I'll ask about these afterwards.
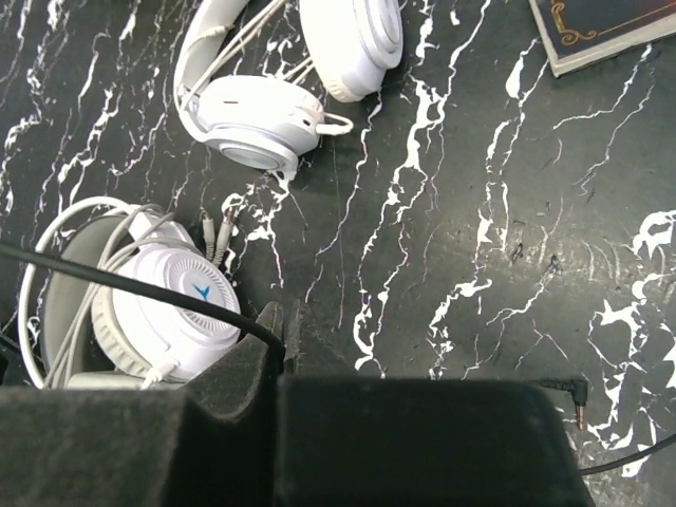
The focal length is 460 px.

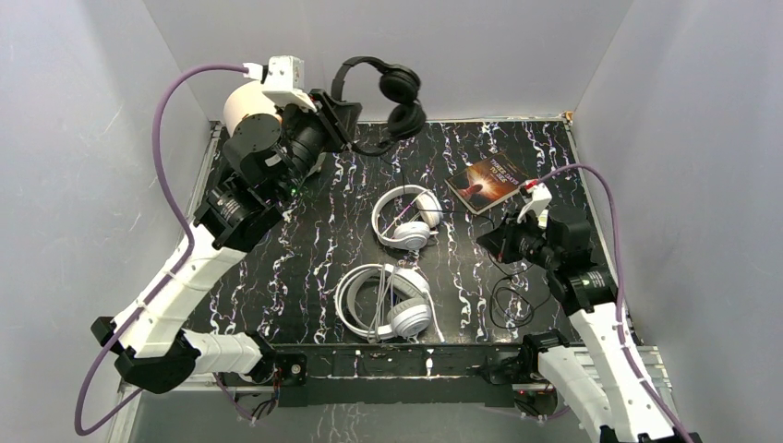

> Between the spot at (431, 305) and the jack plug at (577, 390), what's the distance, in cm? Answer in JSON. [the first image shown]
{"estimate_cm": 9.6}
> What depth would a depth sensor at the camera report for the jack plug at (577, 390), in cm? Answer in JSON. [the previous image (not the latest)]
{"estimate_cm": 27.2}
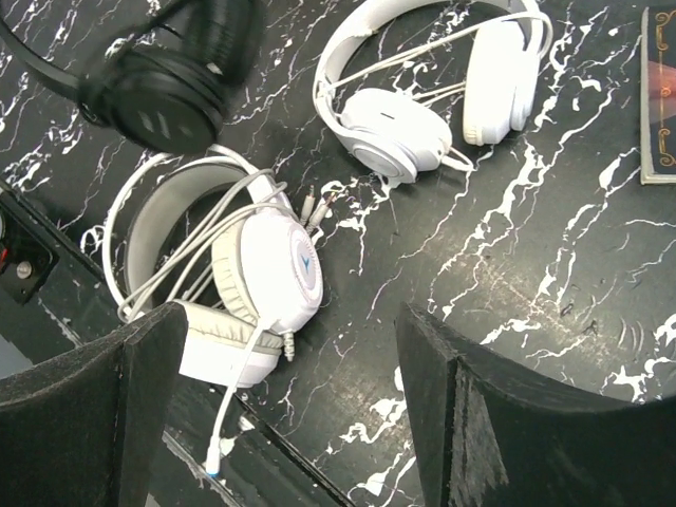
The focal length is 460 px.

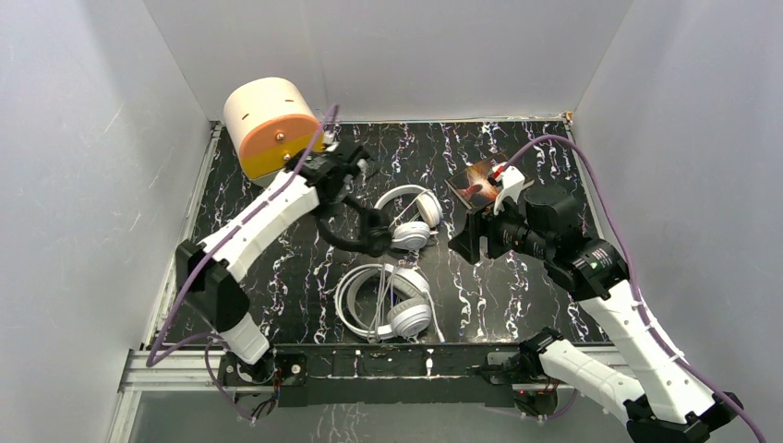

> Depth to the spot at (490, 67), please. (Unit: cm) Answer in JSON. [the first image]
{"estimate_cm": 31.2}
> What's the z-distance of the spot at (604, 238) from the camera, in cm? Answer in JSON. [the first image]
{"estimate_cm": 27.6}
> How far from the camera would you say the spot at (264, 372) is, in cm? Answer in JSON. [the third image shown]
{"estimate_cm": 35.4}
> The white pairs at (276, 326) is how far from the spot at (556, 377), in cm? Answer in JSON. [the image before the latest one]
{"estimate_cm": 21.9}
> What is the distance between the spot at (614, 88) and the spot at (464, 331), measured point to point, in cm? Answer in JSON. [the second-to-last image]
{"estimate_cm": 23.3}
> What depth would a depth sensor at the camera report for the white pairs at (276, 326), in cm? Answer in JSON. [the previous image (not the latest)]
{"estimate_cm": 34.0}
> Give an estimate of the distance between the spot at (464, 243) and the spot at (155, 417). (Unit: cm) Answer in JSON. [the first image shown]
{"estimate_cm": 29.1}
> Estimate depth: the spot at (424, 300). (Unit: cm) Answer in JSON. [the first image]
{"estimate_cm": 31.1}
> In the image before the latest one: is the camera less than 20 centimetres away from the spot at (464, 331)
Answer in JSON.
{"estimate": false}
